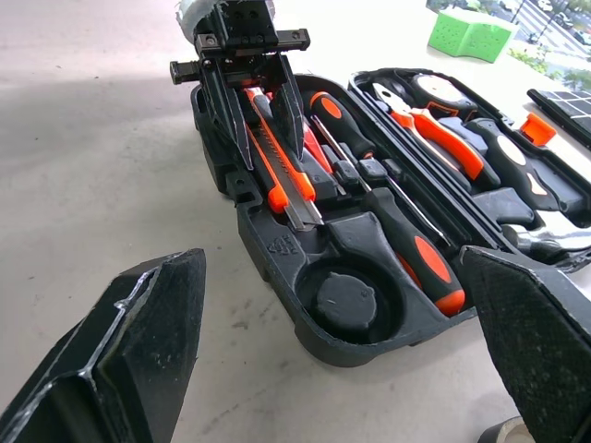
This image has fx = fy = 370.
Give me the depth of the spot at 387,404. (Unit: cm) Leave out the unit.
18.6
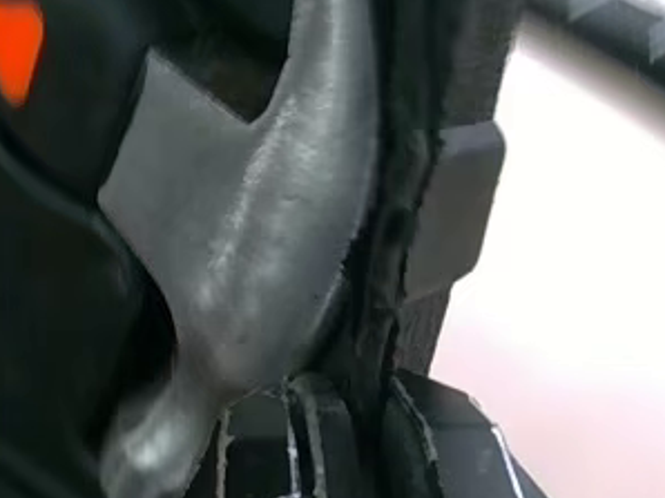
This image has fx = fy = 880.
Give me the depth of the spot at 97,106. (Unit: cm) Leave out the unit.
10.7
